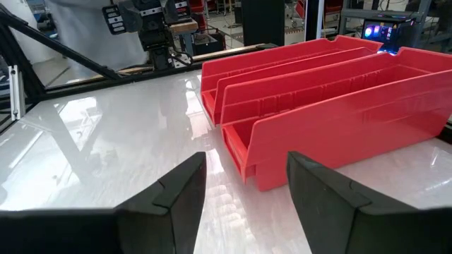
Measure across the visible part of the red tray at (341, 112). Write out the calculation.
Real size ~ 13.3 cm
Opposite edges: (330, 65), (351, 162)
Size in the image = sqrt((351 - 330)**2 + (162 - 65)**2) = 99 px
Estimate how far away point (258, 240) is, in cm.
20.9
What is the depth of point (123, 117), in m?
0.452
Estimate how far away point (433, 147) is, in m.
0.297
